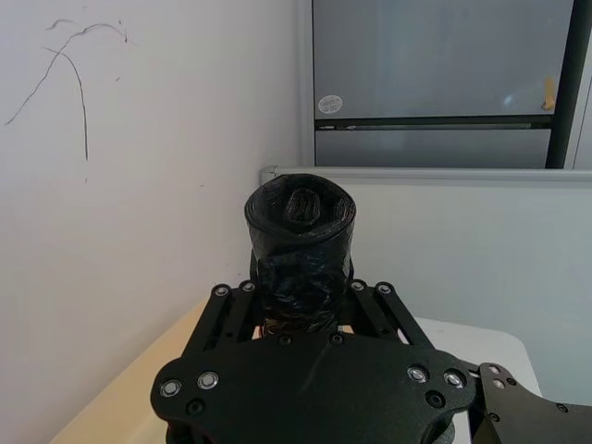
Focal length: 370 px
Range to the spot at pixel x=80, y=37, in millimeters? around 379 mm
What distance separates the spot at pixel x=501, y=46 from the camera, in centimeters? around 79.7 cm
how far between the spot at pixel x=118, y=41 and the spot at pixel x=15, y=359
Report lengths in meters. around 0.358 m
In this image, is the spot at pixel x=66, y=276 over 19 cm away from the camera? yes
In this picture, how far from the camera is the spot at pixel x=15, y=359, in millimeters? around 342 mm
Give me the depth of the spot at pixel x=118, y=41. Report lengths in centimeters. around 42.4 cm
